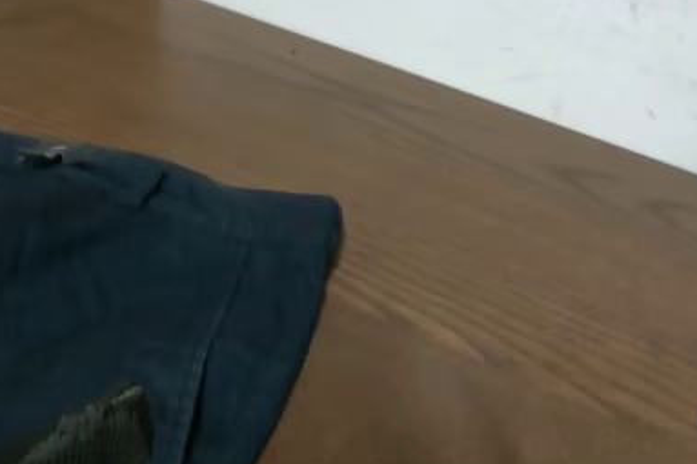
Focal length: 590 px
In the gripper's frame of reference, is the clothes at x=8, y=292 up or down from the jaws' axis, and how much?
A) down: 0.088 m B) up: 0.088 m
A)
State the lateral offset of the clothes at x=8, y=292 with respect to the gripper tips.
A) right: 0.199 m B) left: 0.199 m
B)
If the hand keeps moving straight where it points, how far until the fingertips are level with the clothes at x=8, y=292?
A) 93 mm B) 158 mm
B)
